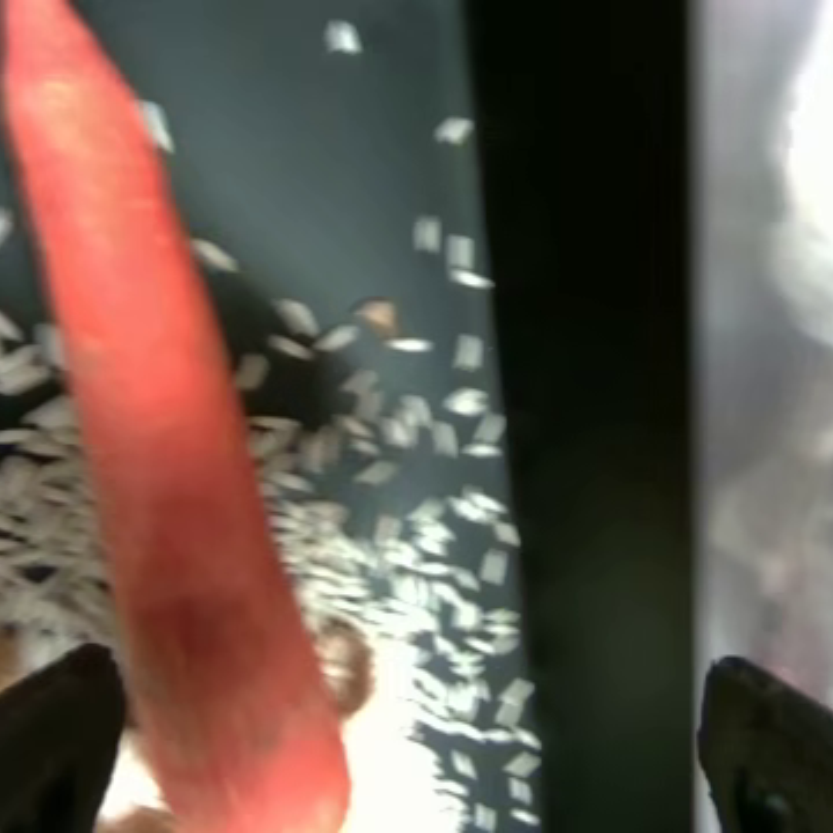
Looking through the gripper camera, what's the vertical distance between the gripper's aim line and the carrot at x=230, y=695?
down 0.4 inches
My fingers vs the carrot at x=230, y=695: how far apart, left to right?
left 1.0 inches
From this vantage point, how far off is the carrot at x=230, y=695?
4.2 inches
